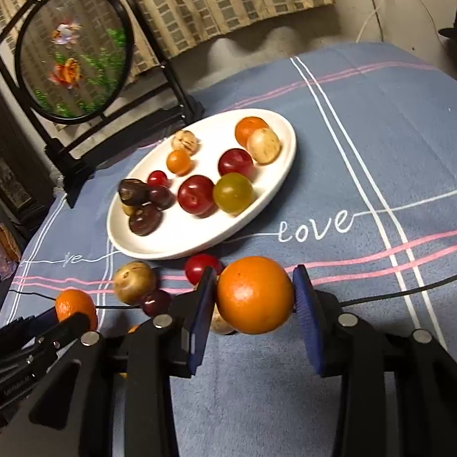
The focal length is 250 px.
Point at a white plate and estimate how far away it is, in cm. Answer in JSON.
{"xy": [182, 234], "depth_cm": 26.1}
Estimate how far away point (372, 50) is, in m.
0.41
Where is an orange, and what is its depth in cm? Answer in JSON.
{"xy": [256, 295], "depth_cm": 10.5}
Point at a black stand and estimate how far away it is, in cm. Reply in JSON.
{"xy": [77, 170], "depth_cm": 49.8}
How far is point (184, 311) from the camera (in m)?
0.09
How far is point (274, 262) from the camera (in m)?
0.12
